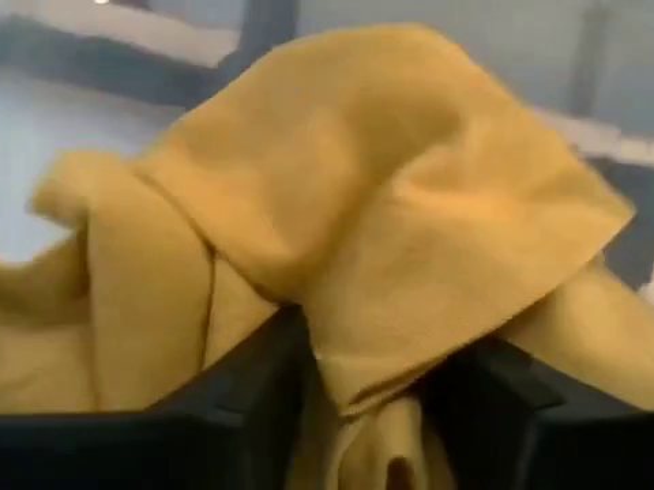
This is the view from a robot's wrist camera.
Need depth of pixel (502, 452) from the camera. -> Around 6.7 cm.
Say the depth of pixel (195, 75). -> Around 21.2 cm.
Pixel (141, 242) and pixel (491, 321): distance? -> Around 7.9 cm.
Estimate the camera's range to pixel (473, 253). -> Around 8.2 cm.
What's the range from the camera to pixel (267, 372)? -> Around 7.0 cm.
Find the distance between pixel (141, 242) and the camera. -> Around 10.5 cm.
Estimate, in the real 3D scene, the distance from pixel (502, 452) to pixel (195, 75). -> Around 20.5 cm.
